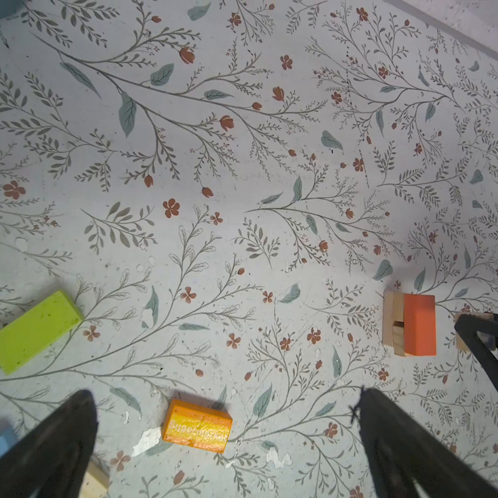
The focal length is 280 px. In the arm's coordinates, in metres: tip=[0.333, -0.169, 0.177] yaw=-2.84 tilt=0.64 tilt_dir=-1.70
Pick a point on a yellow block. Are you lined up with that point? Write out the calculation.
Yellow block: at (197, 426)
Where the gripper would land if lowered vertically: (171, 326)
Gap right in the image ≈ 0.022 m
Gap up in the image ≈ -0.080 m
Image right, in the arm's axes = (cos(yaw), sin(yaw)) = (cos(-2.84), sin(-2.84)) = (-0.955, -0.297)
Image up, in the arm's axes = (-sin(yaw), cos(yaw)) = (0.297, -0.955)
Move = gap right × image right + gap up × image up = 0.022 × (-0.955, -0.297) + (-0.080) × (0.297, -0.955) = (-0.045, 0.070) m
New position = tip + move = (0.333, -0.169) + (-0.045, 0.070) = (0.288, -0.099) m
Length of the move = √((-0.045)² + 0.070²) = 0.083 m
Lined up (within 0.02 m)? 0.083 ≥ 0.02, so no
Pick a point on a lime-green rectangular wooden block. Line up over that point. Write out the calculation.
Lime-green rectangular wooden block: at (51, 318)
Where the gripper would land if lowered vertically: (171, 326)
Gap right in the image ≈ -0.094 m
Gap up in the image ≈ 0.011 m
Image right, in the arm's axes = (cos(yaw), sin(yaw)) = (cos(-2.84), sin(-2.84)) = (-0.955, -0.297)
Image up, in the arm's axes = (-sin(yaw), cos(yaw)) = (0.297, -0.955)
Move = gap right × image right + gap up × image up = -0.094 × (-0.955, -0.297) + 0.011 × (0.297, -0.955) = (0.093, 0.017) m
New position = tip + move = (0.333, -0.169) + (0.093, 0.017) = (0.426, -0.152) m
Length of the move = √(0.093² + 0.017²) = 0.095 m
Lined up already (within 0.02 m)? 0.095 ≥ 0.02, so no
